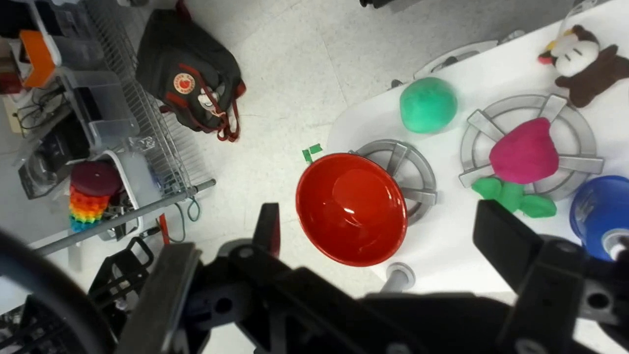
(1) Measure how far the blue bottle @ (x=597, y=211) and pixel (x=251, y=310) are from each other. (in inches) No need to be exact.
Solution: 14 inches
(2) what depth is the blue bottle @ (x=597, y=211) at
(in inches) No need to be exact.
Solution: 13 inches
(3) Tell which is farther away: pixel (x=366, y=52) or the burner @ (x=420, y=196).
Solution: pixel (x=366, y=52)
(4) which of pixel (x=209, y=73) and the table @ (x=447, y=255) does the camera see from farther away
Solution: pixel (x=209, y=73)
(5) depth from camera for pixel (x=251, y=310)
(in inches) No need to be exact.
Solution: 5 inches
